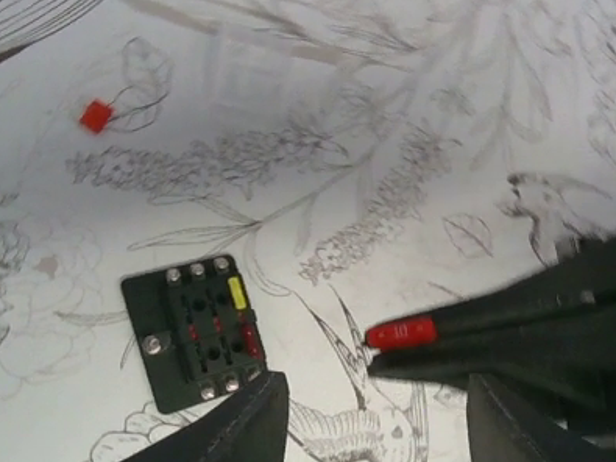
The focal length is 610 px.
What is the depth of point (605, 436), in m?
0.21
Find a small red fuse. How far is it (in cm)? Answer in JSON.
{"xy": [95, 117], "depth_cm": 37.0}
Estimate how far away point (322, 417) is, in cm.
40.8
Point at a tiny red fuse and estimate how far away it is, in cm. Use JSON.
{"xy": [407, 333], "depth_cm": 18.0}
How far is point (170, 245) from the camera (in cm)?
38.2
